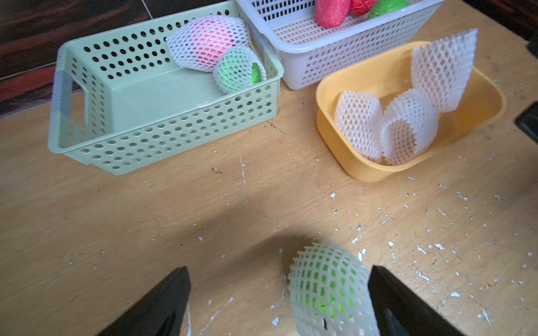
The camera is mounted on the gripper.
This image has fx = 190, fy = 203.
On which side, left or right, of the fingers is the yellow tub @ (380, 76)?
Answer: right
On which side, left or right, of the fingers is the white basket @ (314, 50)?
Answer: right
On which side, left or right, of the fingers is the green basket @ (157, 109)?
Answer: left
how far up or down should you move the gripper, in its own frame, to line up on the green basket @ (157, 109) in centimetres?
Answer: up by 2.7 cm
How much farther forward along the gripper's pointing direction is the yellow tub than the fingertips in centimetres?
Answer: about 29.6 cm
How far back from the lens is the white basket @ (314, 50) in centimetres?
Answer: about 26.1 cm
